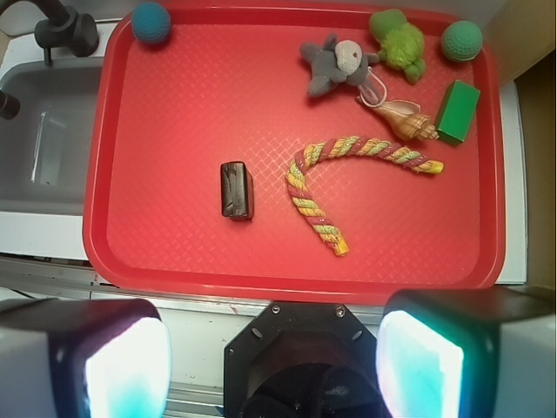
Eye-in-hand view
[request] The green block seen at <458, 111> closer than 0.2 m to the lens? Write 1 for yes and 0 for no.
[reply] 0
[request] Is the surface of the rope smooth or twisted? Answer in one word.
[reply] Twisted
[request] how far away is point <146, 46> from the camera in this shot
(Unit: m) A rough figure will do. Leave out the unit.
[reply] 0.31
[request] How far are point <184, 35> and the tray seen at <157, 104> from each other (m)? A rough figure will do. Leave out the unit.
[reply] 0.09
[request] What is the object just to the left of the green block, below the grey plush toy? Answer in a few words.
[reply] a seashell
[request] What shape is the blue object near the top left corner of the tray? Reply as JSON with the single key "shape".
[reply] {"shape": "sphere"}
